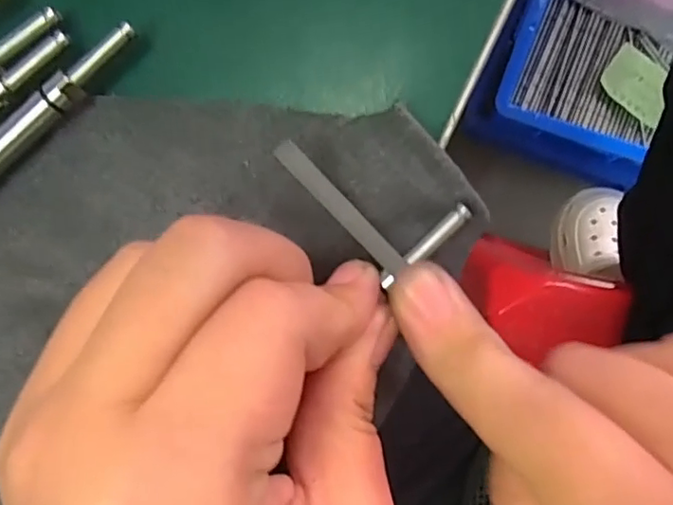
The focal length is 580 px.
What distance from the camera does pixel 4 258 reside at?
157mm

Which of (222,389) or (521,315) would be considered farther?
(521,315)

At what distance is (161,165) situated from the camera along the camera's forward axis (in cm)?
14.9

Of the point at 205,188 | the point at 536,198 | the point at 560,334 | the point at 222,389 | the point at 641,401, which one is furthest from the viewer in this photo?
the point at 536,198

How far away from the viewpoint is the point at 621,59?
2.226 feet

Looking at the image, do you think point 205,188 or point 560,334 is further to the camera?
point 560,334

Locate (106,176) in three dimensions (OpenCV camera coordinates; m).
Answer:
(-0.059, -0.019, 0.151)

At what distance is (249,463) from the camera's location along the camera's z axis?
92mm

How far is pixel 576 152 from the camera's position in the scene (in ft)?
2.315

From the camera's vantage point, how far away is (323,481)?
0.119 metres

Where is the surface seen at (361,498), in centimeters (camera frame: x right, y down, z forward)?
(0.5, 5.0, 11.9)

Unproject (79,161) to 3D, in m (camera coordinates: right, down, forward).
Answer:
(-0.067, -0.024, 0.153)

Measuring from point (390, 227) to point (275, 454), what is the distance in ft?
0.204

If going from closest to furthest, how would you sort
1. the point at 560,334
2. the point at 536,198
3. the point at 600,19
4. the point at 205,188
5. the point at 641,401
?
1. the point at 641,401
2. the point at 205,188
3. the point at 560,334
4. the point at 600,19
5. the point at 536,198

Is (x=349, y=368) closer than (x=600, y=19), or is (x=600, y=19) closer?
(x=349, y=368)

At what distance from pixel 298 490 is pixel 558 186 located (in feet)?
3.005

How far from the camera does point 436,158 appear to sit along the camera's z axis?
136 millimetres

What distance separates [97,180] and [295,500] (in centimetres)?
9.4

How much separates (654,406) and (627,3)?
2.199 ft

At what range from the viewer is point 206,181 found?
0.488ft

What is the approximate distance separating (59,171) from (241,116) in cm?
5.0

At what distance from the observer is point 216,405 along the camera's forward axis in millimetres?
91
